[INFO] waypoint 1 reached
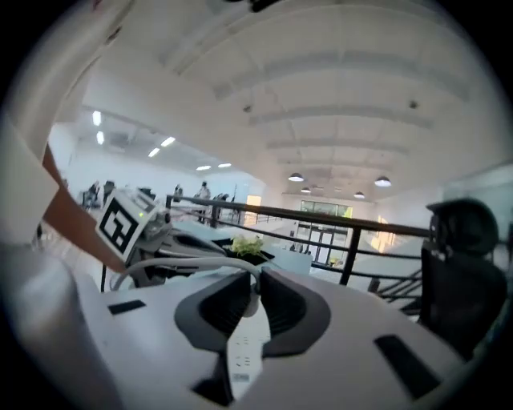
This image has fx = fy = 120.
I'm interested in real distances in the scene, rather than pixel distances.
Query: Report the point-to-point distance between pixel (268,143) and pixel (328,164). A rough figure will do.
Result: 3.0 m
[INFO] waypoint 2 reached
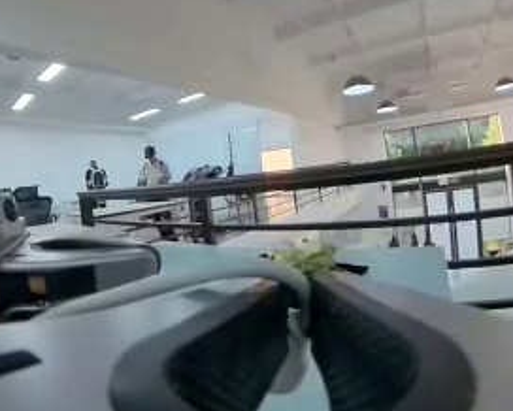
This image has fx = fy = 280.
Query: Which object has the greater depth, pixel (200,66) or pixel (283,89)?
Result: pixel (283,89)
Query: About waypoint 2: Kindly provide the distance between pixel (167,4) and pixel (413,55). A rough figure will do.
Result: 5.2 m
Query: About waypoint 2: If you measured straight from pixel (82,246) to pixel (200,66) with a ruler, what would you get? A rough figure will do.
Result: 4.0 m
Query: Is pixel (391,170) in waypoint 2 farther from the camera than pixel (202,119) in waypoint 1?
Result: no
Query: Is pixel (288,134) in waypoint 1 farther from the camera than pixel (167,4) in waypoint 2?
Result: yes
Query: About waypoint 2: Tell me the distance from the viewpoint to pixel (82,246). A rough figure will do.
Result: 0.2 m
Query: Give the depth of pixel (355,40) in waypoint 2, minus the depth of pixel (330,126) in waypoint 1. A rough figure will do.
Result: 1.8 m
